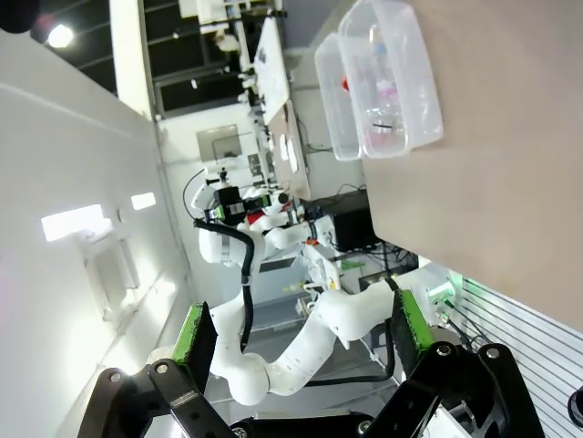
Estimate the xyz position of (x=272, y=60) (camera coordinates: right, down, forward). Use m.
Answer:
(-0.126, -1.082, 1.985)

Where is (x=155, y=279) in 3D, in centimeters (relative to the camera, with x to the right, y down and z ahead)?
(-174.3, 68.1, 394.6)

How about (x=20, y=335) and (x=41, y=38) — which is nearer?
(x=20, y=335)

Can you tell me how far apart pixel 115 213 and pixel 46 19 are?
12.709 ft

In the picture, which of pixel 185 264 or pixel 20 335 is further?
pixel 185 264

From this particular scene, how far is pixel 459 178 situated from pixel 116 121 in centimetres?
407.2

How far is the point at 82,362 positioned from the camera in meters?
2.093

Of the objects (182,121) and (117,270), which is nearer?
(117,270)

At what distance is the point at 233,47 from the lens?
14.387 ft

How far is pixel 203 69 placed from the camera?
4.704 metres

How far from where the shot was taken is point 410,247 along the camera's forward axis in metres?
0.849

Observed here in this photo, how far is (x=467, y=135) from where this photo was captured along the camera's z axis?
0.520 m

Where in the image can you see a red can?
[345,84]

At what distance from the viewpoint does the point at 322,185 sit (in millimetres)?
2671

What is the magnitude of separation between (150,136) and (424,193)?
4865mm

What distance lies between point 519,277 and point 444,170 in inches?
10.36

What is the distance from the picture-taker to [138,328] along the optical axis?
319.1 centimetres

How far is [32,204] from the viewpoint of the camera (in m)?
1.928
